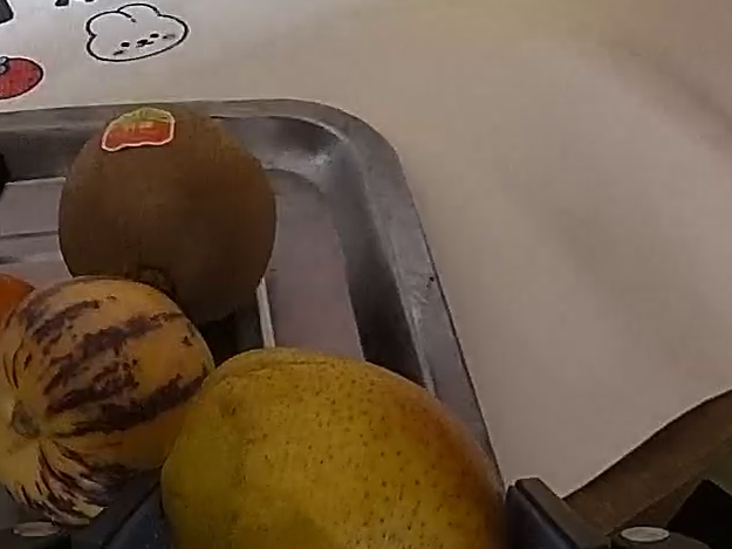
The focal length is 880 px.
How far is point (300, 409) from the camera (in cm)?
12.1
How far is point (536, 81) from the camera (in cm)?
32.6
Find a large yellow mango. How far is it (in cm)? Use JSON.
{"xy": [346, 533], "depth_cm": 11.2}
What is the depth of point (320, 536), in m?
0.112
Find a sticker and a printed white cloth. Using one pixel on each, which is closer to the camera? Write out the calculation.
Sticker: pixel (138, 130), depth ≈ 21.2 cm
Printed white cloth: pixel (451, 6), depth ≈ 35.9 cm
Comparison: 21.2 < 35.9
Closer: sticker
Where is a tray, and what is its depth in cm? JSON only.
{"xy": [346, 182], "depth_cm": 26.6}
